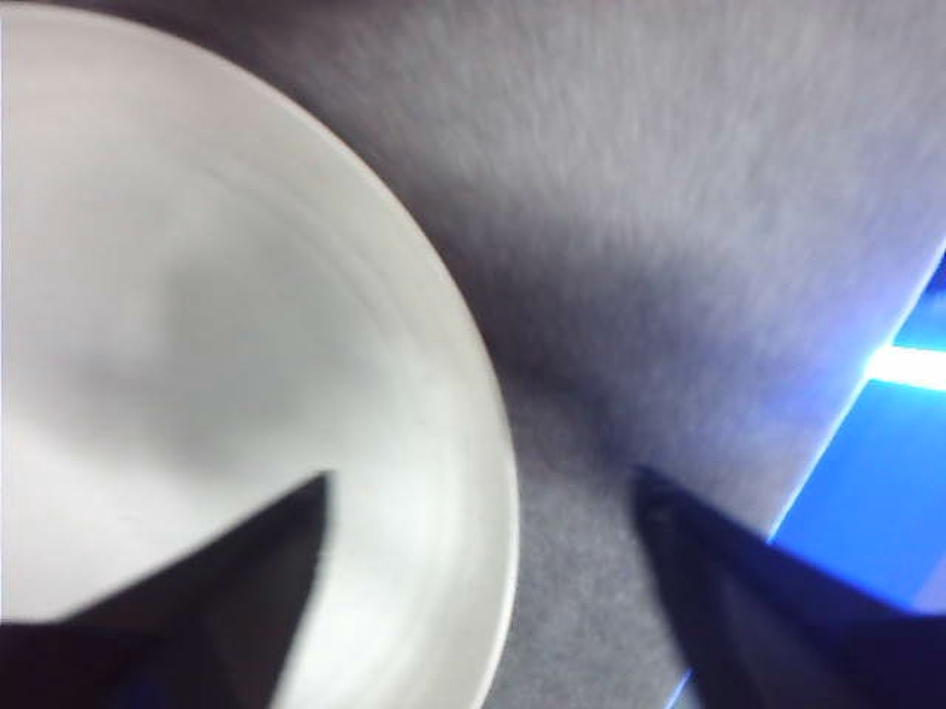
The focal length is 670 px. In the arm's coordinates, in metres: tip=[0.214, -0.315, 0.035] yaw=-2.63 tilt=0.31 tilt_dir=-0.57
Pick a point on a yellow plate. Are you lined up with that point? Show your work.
Yellow plate: at (223, 370)
Where the gripper would land: (492, 476)
Offset right in the picture ~ -0.061 m
Offset up in the picture ~ 0.023 m
Picture right, in the arm's axes = (cos(yaw), sin(yaw)) = (cos(-2.63), sin(-2.63)) = (-0.872, -0.490)
Picture up, in the arm's axes = (-sin(yaw), cos(yaw)) = (0.490, -0.872)
Move = offset right * picture right + offset up * picture up = -0.061 * (-0.872, -0.490) + 0.023 * (0.490, -0.872) = (0.064, 0.010) m
Goal = tip + move = (0.214, -0.315) + (0.064, 0.010) = (0.278, -0.305) m
Length of the move = sqrt(0.064**2 + 0.010**2) = 0.065 m
Lined up (within 0.02 m)? 0.065 >= 0.02, so no
